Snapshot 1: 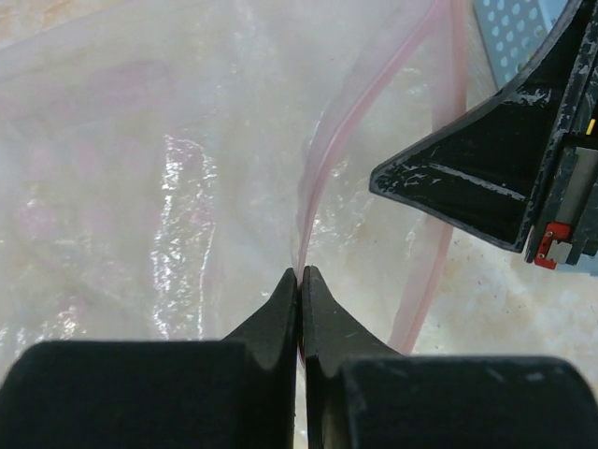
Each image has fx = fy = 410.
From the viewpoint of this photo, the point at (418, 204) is 0.201 meters away.
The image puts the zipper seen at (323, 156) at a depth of 0.354 meters.
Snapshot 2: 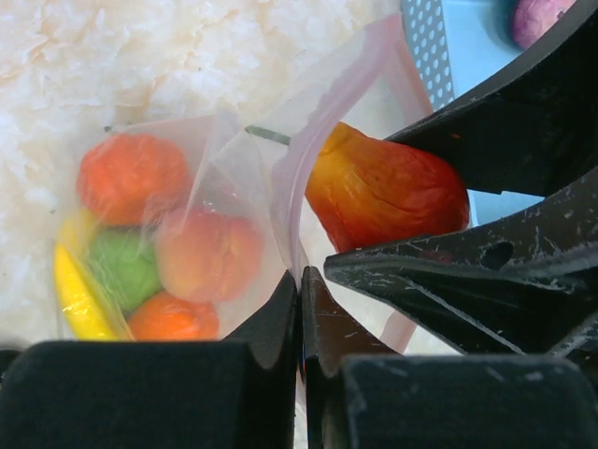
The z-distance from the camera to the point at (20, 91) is 0.352 meters.
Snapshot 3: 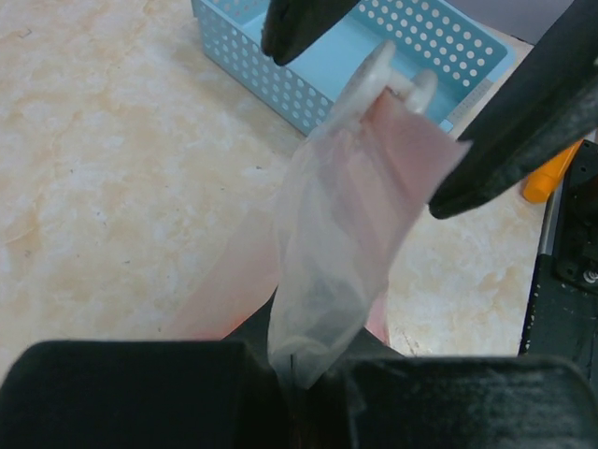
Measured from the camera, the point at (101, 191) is 0.385 meters away.
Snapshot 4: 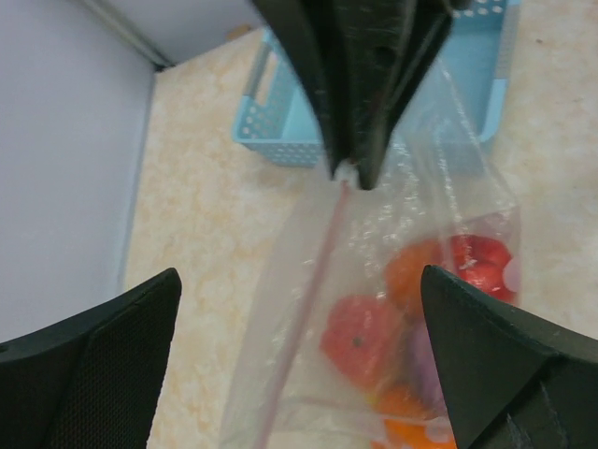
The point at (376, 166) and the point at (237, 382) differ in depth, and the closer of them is the point at (376, 166).
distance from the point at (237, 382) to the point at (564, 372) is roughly 0.441 meters
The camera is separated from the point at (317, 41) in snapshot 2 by 0.423 meters.
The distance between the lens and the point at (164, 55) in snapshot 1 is 0.349 meters.
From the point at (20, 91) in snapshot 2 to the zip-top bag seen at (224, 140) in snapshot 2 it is 0.180 meters.
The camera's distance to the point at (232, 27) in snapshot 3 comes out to 0.389 meters.
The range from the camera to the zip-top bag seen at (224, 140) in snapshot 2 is 0.386 meters.
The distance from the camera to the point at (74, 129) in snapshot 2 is 0.361 meters.
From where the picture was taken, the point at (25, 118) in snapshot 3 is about 0.406 meters away.
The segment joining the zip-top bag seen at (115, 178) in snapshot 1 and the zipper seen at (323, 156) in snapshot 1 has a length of 0.175 meters.
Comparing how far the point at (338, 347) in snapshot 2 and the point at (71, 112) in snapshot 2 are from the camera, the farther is the point at (71, 112) in snapshot 2.
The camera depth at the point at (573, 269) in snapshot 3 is 0.410 meters.
